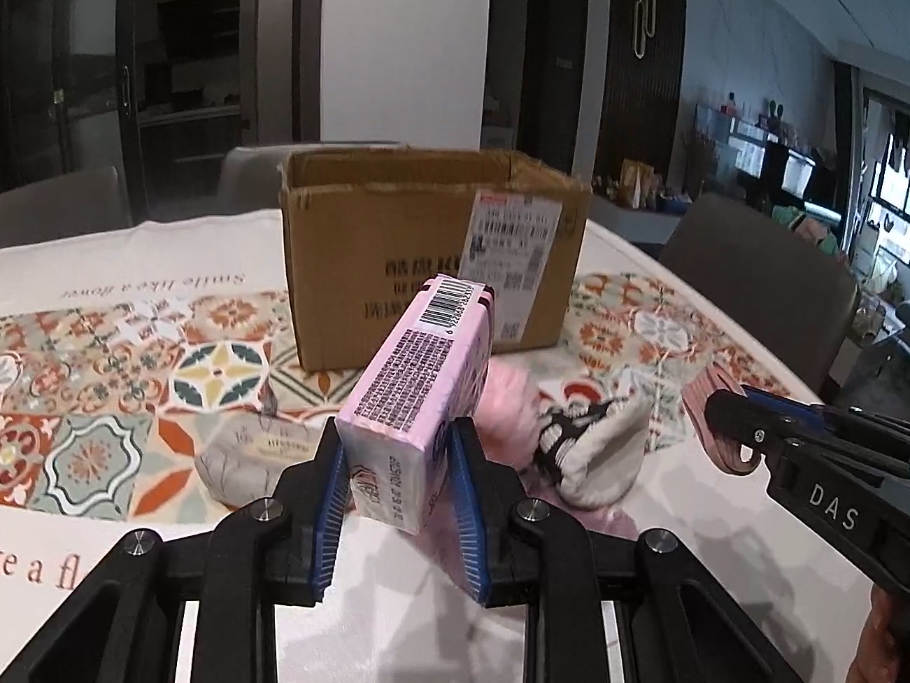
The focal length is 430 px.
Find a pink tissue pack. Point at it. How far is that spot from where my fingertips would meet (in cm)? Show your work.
Where the fingertips would meet: at (397, 433), depth ~ 13.1 cm
Pink tissue pack: at (418, 398), depth ~ 10.8 cm
Ahead = object depth - fingertip depth = 10.8 - 13.1 = -2.3 cm
Right of the fingertips ~ 0.5 cm
Down from the fingertips ~ -1.5 cm
Total distance = sqrt(ahead**2 + right**2 + down**2) = sqrt((-2.3)**2 + 0.5**2 + (-1.5)**2) = 2.8 cm
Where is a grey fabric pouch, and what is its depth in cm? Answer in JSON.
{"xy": [257, 454], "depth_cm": 24.1}
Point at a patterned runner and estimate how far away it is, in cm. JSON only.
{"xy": [54, 405], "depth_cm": 27.6}
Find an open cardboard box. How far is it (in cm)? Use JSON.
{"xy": [432, 258], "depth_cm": 30.1}
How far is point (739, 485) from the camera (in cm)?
23.0
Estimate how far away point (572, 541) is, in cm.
6.4
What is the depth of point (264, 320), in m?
0.41
